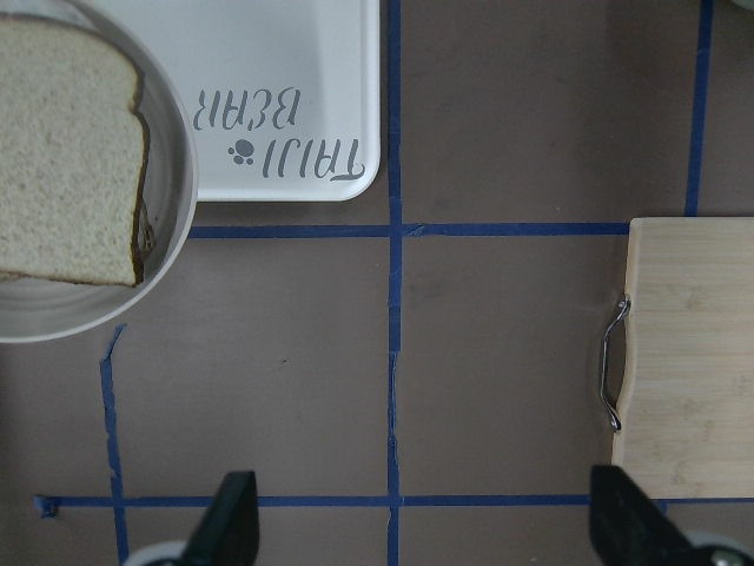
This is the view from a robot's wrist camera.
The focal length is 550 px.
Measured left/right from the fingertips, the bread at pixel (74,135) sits 15.5 cm to the left.
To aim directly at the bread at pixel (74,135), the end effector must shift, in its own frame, up.
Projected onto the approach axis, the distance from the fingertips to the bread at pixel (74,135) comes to 11.0 cm.
